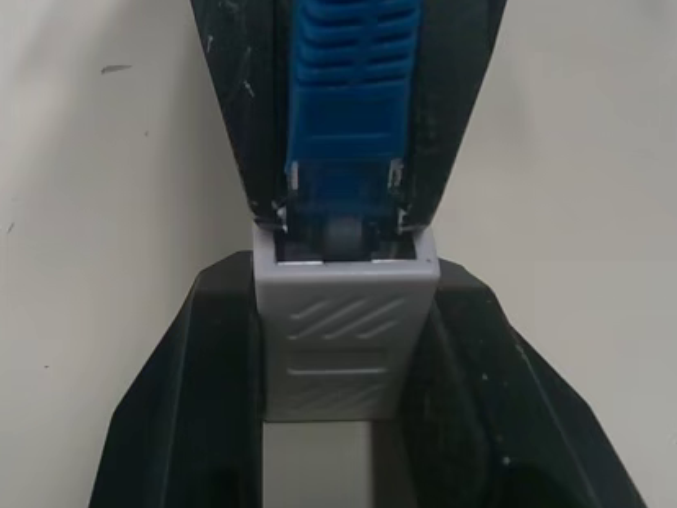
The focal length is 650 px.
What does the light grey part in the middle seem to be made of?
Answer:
Hard plastic
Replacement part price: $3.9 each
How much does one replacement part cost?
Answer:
$3.9
Find the distance between the white coupler located at (x=342, y=337) and the camera. (Unit: cm)
Answer:
Around 7.7 centimetres.
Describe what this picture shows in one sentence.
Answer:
Dark gripper jaws hold a blue ridged connector above, lined up with a light grey block-shaped part held by another pair of dark jaws, over a pale surface.
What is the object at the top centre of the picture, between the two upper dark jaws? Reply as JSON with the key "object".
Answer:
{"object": "blue ridged connector"}
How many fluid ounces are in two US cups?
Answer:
16 fluid ounces
